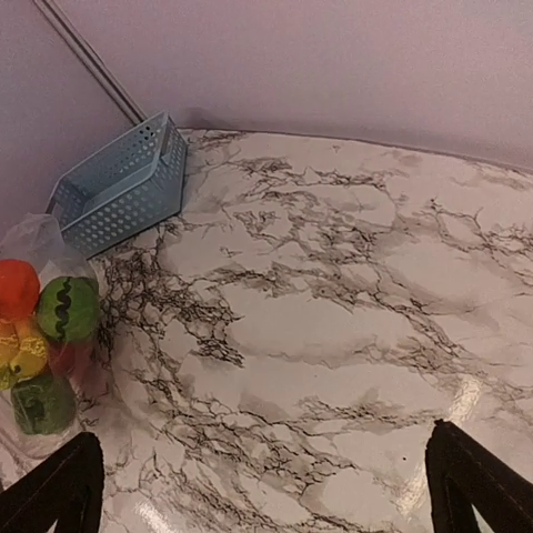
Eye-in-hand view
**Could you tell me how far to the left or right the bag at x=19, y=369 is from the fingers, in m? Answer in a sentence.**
The lateral offset of the bag at x=19, y=369 from the gripper fingertips is 0.235 m to the left.

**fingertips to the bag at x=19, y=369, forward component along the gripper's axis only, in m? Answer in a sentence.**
The approach depth from the fingertips to the bag at x=19, y=369 is about 0.179 m.

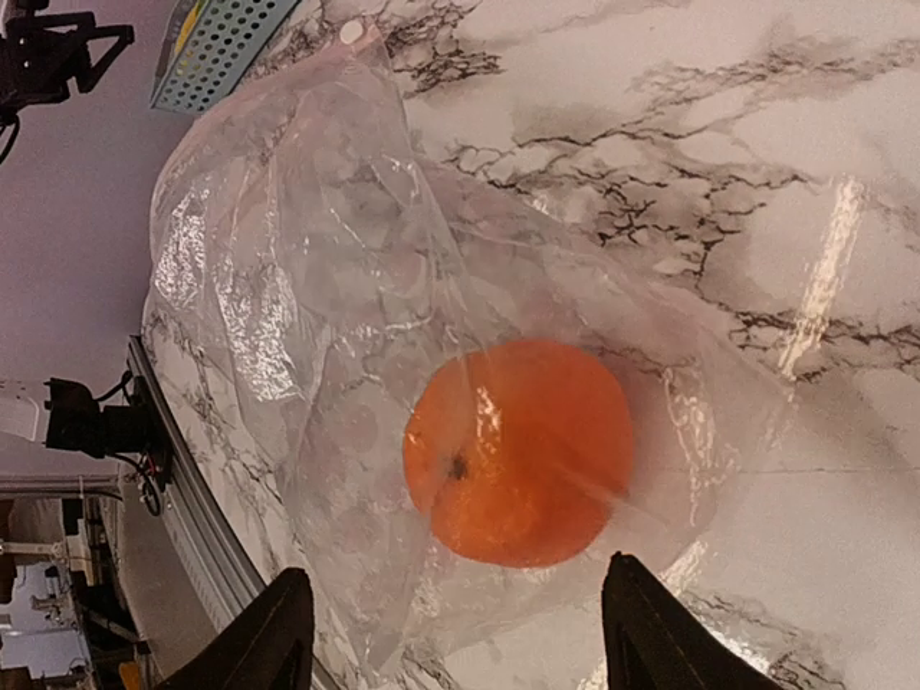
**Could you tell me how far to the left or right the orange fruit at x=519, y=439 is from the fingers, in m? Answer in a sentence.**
The lateral offset of the orange fruit at x=519, y=439 from the gripper fingertips is 0.018 m to the right.

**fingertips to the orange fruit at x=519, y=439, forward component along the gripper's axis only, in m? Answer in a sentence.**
The approach depth from the fingertips to the orange fruit at x=519, y=439 is about 0.045 m.

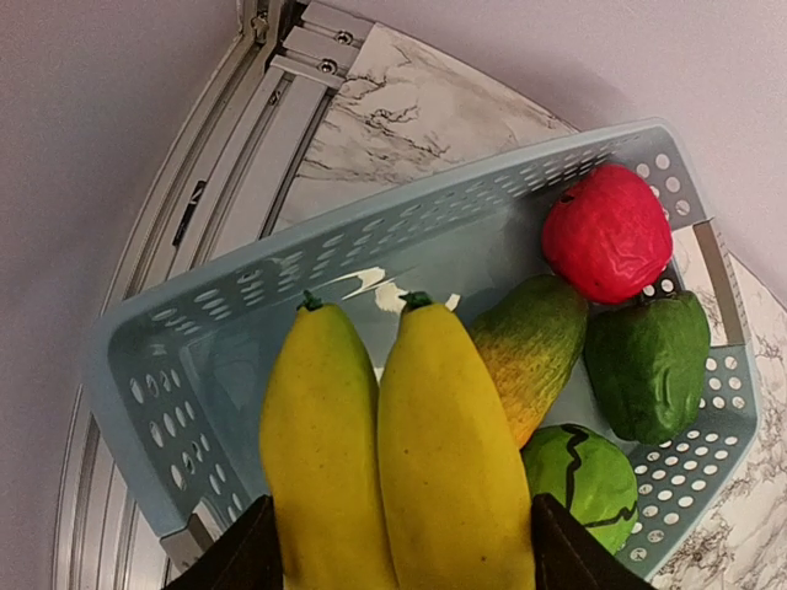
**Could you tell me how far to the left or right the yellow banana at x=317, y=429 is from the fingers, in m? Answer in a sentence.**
The lateral offset of the yellow banana at x=317, y=429 from the gripper fingertips is 0.019 m to the left.

